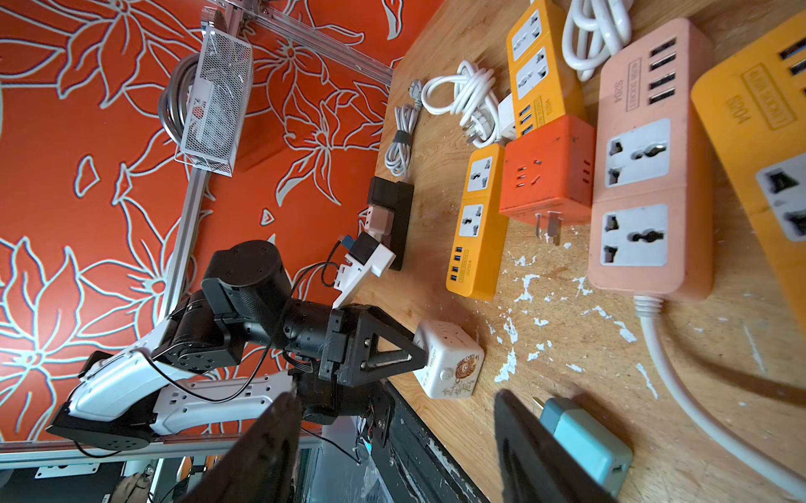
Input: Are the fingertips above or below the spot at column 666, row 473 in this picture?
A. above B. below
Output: A
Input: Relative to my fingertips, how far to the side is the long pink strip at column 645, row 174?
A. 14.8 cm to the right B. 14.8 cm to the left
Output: A
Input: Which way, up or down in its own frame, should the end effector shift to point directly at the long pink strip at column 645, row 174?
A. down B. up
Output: B
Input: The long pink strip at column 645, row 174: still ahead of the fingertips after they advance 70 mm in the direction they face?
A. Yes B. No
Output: A
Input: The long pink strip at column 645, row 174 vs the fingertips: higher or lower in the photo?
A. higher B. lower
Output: A
